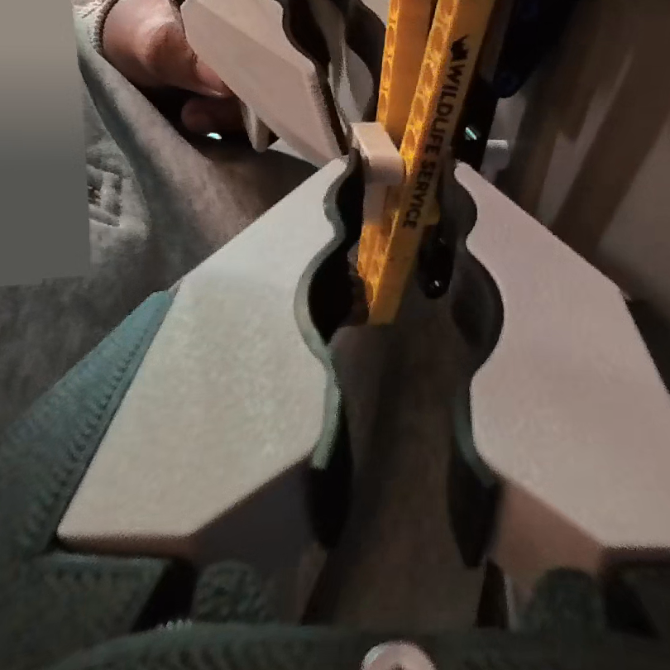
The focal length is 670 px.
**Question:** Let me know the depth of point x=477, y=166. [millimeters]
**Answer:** Maybe 148 mm.

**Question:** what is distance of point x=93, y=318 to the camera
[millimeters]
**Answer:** About 255 mm from the camera.

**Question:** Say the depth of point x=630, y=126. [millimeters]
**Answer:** Depth: 114 mm.

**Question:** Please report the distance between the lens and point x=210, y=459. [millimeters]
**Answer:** The camera is 76 mm from point x=210, y=459.

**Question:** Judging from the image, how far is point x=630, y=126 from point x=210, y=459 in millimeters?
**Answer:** approx 93 mm

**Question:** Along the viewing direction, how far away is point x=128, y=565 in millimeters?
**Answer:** 68 mm.

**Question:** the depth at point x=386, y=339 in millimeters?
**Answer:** Looks like 240 mm.

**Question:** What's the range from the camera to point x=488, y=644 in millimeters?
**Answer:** Its depth is about 56 mm.

